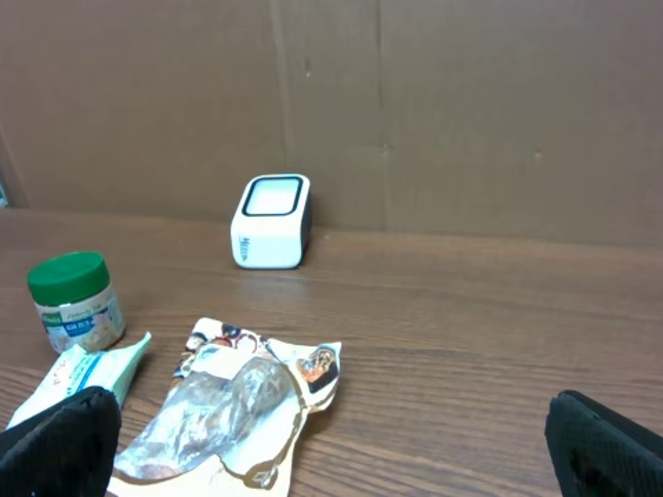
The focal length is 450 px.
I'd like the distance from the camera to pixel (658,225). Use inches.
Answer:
21.1in
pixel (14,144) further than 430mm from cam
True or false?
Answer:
true
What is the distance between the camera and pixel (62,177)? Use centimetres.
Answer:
87.7cm
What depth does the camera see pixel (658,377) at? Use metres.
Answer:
0.350m
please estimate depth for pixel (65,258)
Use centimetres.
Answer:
44.0cm
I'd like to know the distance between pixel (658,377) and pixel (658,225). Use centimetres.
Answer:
26.6cm
